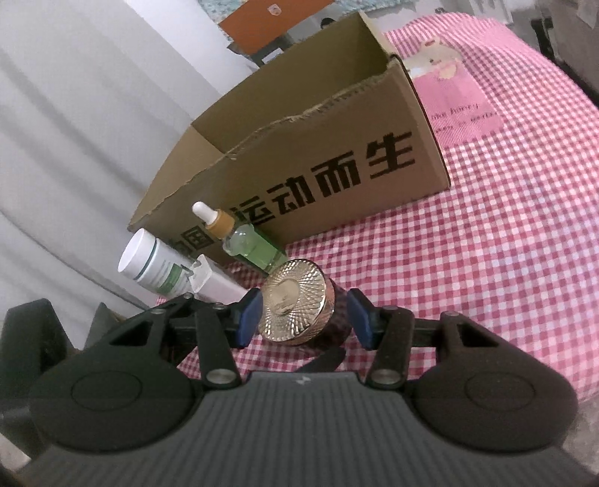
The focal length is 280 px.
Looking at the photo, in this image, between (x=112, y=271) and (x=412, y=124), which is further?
(x=112, y=271)

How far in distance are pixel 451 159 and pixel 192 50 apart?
5.299 ft

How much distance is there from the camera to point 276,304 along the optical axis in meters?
0.15

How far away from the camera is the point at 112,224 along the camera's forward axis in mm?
1081

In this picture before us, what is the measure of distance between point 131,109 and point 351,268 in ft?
4.94

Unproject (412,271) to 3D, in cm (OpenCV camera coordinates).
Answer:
(7.3, 2.7, 17.7)

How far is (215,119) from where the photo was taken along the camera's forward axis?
0.40 metres

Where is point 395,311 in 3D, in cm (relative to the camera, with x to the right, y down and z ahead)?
(3.2, 2.9, 9.2)

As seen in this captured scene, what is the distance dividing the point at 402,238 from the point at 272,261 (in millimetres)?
114

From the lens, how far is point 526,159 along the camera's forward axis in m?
0.16

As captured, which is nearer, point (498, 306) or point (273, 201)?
point (498, 306)

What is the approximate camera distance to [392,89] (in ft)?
0.44

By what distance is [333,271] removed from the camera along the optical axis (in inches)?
8.74

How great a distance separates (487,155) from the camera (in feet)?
0.60

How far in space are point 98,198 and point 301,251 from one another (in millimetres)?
1239

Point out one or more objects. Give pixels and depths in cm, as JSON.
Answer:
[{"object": "ribbed gold lid", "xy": [295, 302], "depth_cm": 14.2}, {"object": "red-and-white checked tablecloth", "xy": [486, 262], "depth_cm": 14.6}, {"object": "open brown cardboard box", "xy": [299, 165], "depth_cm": 18.7}]

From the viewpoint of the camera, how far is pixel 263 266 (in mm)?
242

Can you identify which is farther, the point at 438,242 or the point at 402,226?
the point at 402,226
